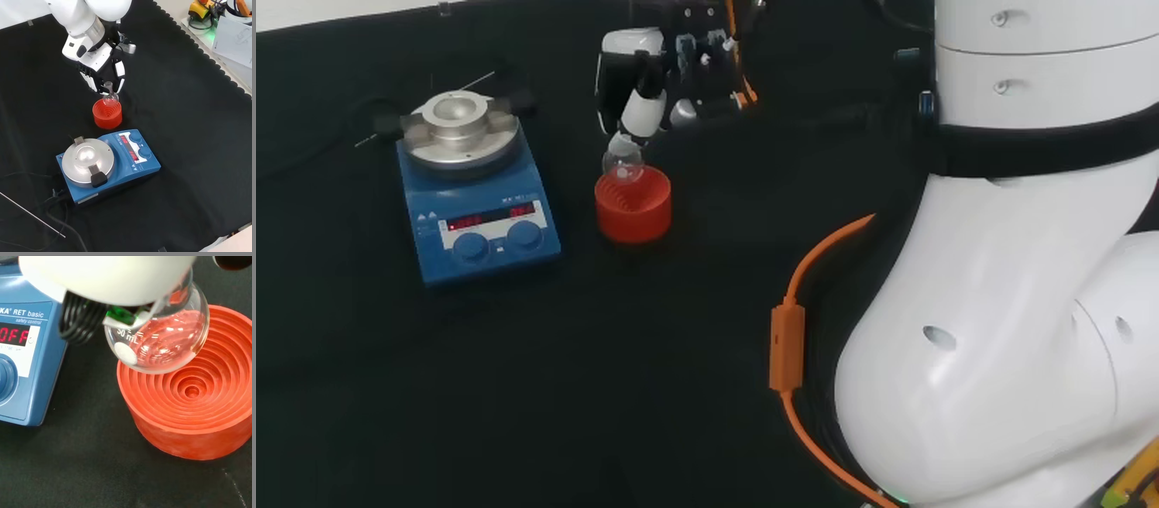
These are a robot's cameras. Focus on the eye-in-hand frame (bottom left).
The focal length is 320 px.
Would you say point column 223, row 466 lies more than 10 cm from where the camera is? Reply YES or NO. YES
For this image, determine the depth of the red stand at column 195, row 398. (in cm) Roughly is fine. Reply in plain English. Its depth is about 22 cm.
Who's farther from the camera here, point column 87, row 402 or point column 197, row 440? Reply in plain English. Point column 87, row 402, it's more distant.
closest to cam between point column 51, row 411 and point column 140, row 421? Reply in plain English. I'd say point column 140, row 421.
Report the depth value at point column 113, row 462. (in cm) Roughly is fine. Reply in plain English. Depth: 23 cm.
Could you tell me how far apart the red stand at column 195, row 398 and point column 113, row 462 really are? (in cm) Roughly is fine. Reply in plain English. roughly 7 cm
